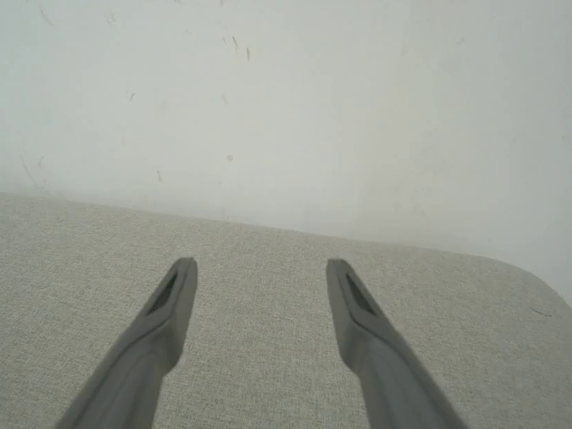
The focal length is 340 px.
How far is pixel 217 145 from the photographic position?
1.781ft

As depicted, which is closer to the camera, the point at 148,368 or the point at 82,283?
the point at 148,368

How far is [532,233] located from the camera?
0.54m

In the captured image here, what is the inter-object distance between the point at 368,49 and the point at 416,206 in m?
0.23

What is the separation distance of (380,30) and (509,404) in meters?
0.42

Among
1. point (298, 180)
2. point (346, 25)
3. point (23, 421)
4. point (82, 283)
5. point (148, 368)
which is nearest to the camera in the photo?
point (148, 368)

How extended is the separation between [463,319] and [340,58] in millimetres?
348

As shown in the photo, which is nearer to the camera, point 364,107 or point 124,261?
point 124,261

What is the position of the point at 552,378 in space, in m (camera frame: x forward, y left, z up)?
(0.278, -0.222, -0.136)

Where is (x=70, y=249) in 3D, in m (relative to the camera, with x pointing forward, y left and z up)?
(0.350, 0.231, -0.036)

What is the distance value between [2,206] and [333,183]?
470 mm

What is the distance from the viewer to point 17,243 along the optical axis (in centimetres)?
35.0

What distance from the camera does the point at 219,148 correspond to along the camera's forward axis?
54.4 cm

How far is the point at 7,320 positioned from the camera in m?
0.25

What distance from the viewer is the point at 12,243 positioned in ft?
1.14

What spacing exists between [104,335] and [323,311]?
0.18 metres

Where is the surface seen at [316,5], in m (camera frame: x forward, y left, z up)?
(0.446, -0.036, 0.255)

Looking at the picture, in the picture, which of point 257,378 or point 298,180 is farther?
point 298,180

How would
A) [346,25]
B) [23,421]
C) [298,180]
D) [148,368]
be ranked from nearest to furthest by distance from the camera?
[148,368] < [23,421] < [346,25] < [298,180]

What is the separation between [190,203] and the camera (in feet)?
1.96

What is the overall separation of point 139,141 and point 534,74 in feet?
1.83

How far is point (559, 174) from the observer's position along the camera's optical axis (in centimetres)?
49.9

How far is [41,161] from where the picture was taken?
60.0cm
